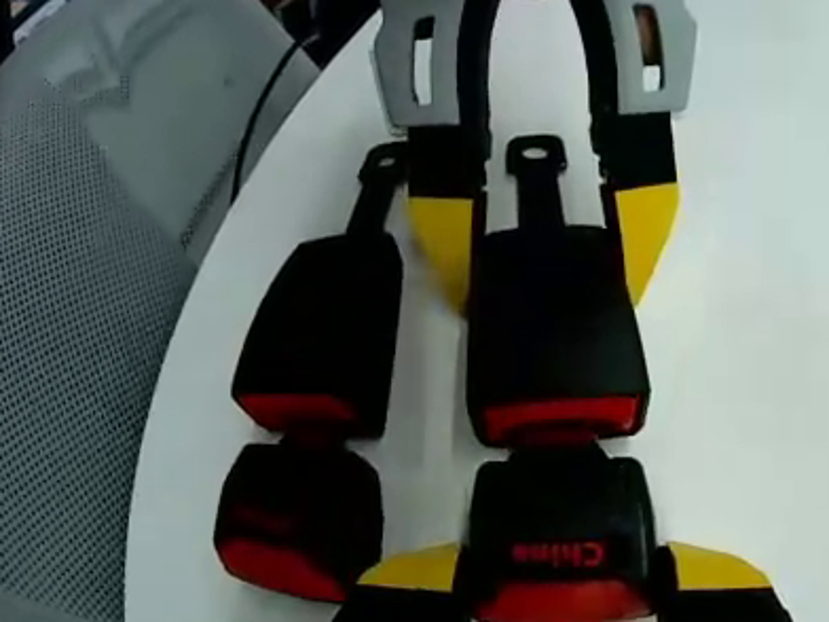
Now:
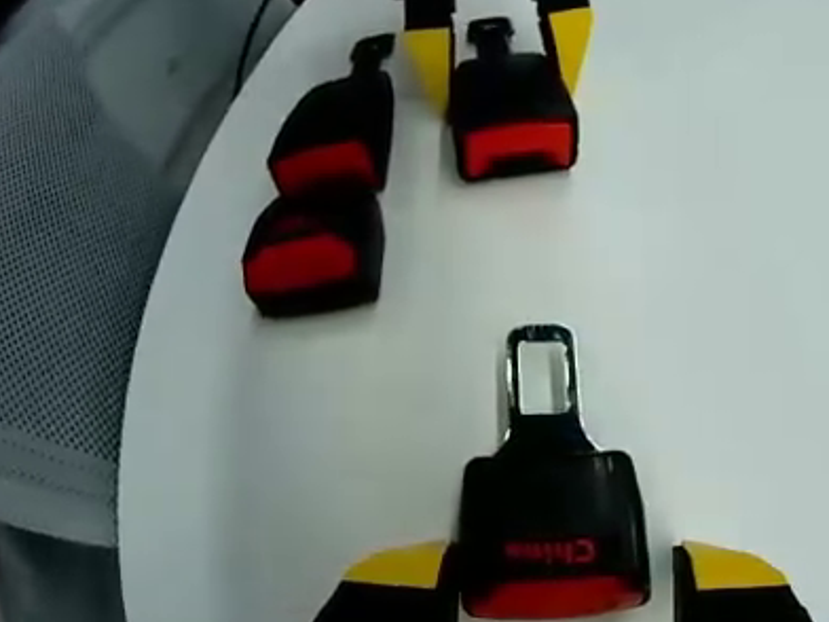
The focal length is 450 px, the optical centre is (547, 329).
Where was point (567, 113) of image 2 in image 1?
[627, 377]
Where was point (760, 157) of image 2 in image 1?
out of view
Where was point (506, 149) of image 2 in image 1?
[535, 418]
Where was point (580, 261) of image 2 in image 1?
hidden
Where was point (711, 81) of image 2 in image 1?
[811, 249]
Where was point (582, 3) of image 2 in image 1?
[666, 175]
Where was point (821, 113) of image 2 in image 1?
out of view
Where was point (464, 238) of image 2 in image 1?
hidden
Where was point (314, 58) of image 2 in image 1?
[319, 166]
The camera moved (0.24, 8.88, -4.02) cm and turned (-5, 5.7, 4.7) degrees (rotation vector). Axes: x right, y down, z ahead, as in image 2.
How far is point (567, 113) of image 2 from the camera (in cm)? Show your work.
Same point in image 1: (627, 377)
Lens distortion: too large to triangulate
Depth by eye ≈ 16.5 cm
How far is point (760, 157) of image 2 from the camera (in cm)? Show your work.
Same point in image 1: out of view, so can't triangulate
Depth by eye ≈ 20.7 cm
